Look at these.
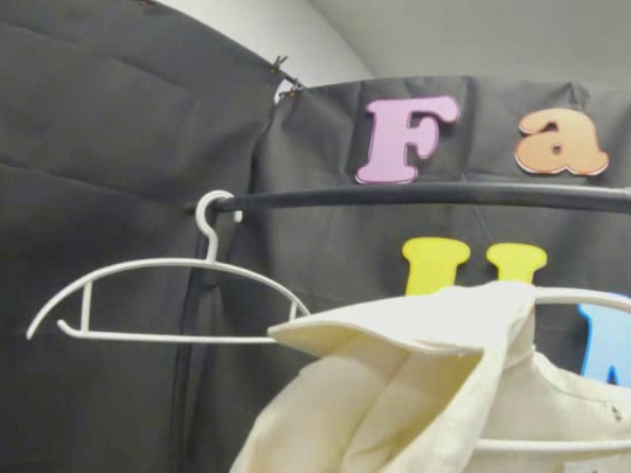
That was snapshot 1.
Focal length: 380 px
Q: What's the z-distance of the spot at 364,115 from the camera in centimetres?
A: about 116.1 centimeters
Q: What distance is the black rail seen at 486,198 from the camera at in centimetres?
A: about 30.7 centimeters
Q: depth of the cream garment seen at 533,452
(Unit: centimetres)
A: about 14.2 centimeters
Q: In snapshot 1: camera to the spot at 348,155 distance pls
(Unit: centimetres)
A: about 112.9 centimeters
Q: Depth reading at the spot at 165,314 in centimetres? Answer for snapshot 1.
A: about 95.2 centimeters
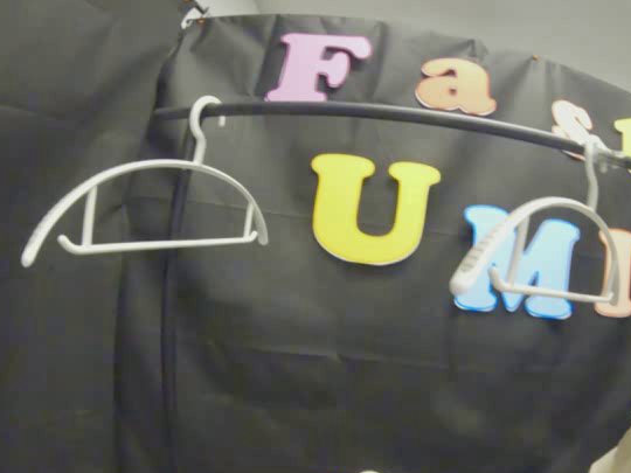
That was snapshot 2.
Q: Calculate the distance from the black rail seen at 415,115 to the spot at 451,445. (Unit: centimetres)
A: about 103.0 centimeters
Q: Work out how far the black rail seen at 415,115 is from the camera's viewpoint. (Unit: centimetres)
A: about 40.2 centimeters
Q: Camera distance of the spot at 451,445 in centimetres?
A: about 89.1 centimeters
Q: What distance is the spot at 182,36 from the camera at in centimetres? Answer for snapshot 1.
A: about 105.5 centimeters
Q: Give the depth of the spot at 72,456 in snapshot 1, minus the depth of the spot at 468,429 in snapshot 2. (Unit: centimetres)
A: -29.3 centimeters
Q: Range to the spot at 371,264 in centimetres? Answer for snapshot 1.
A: about 94.9 centimeters
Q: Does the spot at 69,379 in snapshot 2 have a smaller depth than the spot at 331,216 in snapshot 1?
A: yes
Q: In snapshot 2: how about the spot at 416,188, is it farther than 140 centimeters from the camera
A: no
